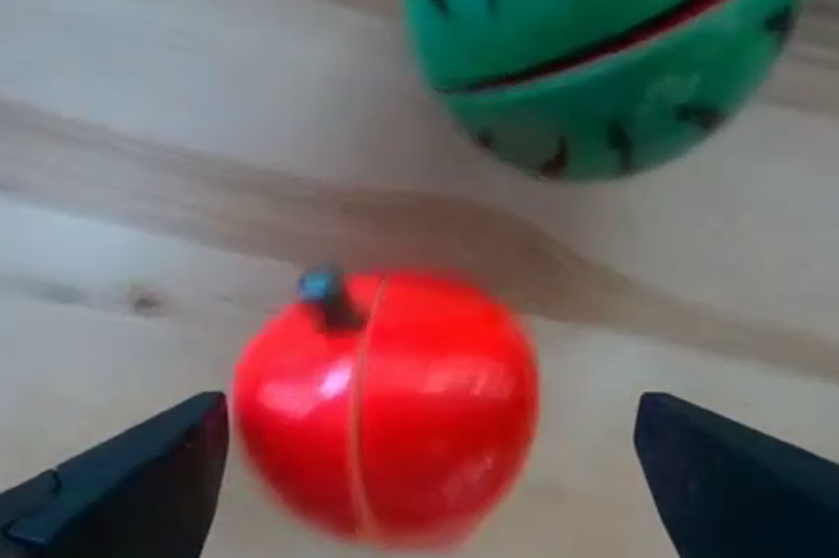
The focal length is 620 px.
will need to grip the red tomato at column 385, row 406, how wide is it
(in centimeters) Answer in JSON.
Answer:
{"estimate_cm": 5.8}
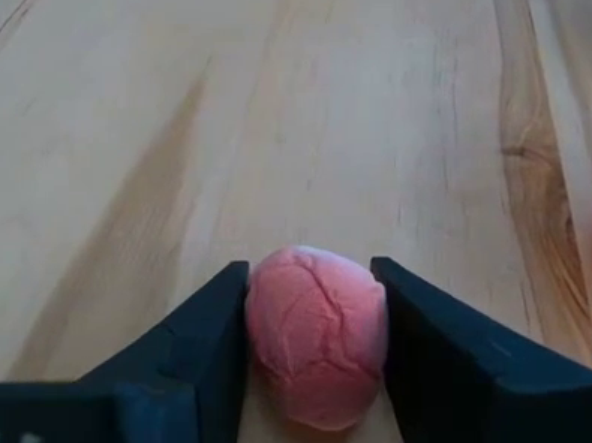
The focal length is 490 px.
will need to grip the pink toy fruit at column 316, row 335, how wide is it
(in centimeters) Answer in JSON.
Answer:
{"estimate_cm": 2.4}
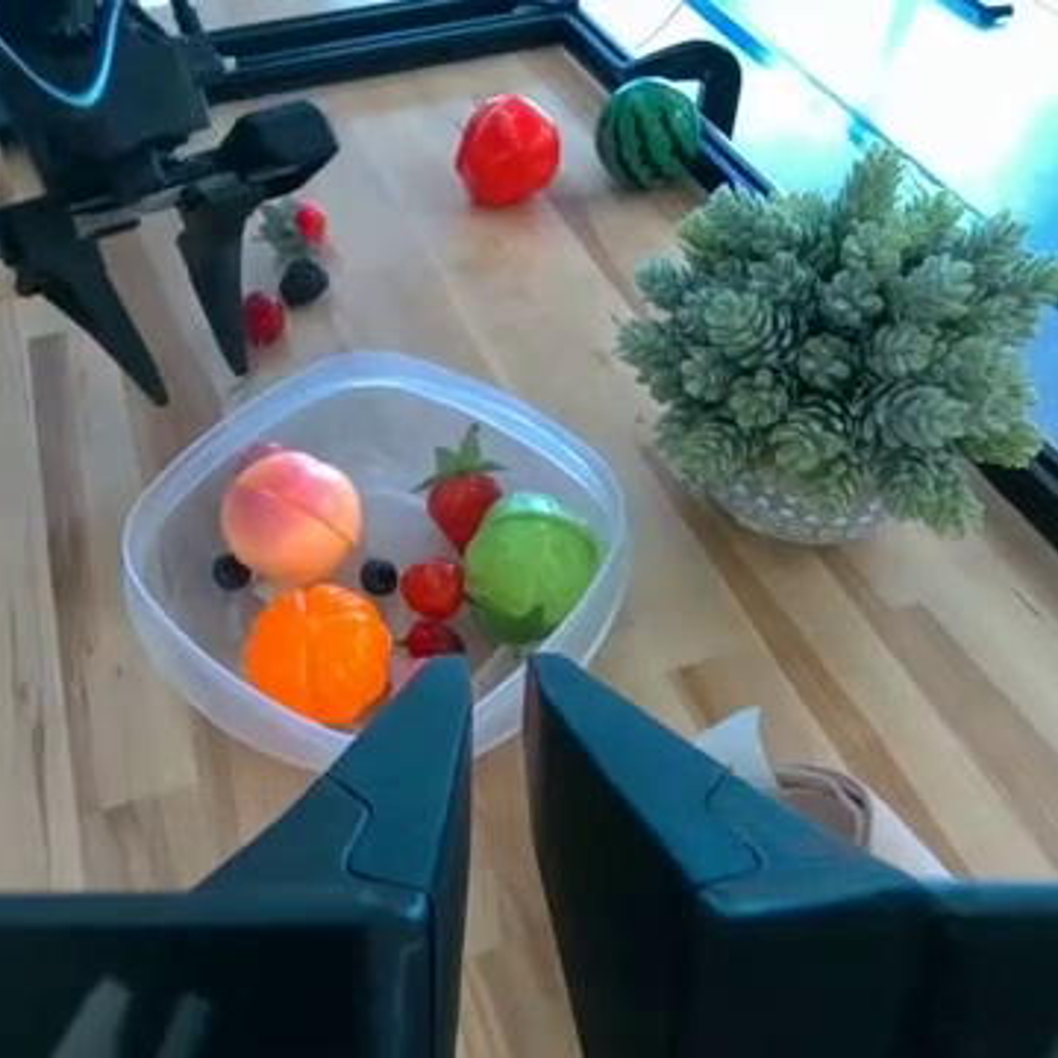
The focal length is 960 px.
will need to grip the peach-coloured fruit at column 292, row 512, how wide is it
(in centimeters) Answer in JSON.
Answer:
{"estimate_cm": 5.7}
